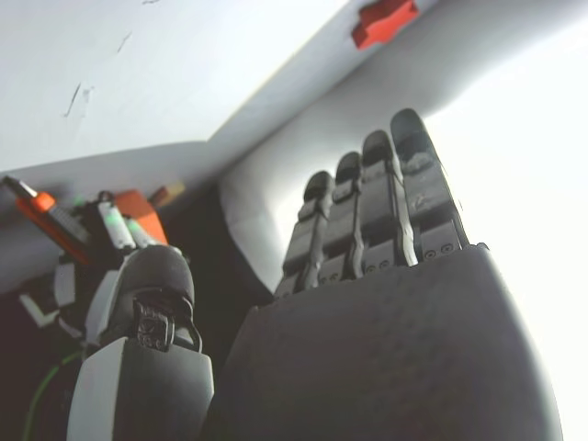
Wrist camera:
The real-world distance between the point at (251, 50) and the point at (506, 146) is approximately 29.6 centimetres.
The depth of the point at (123, 100) is 18.6 centimetres.
The range from the camera to the point at (372, 96) is 38.2 centimetres.
Relative to the camera, the point at (572, 74) sits at a depth of 28.8 centimetres.
The depth of the point at (455, 88) minus the depth of the point at (79, 80) comes out to 18.3 centimetres.
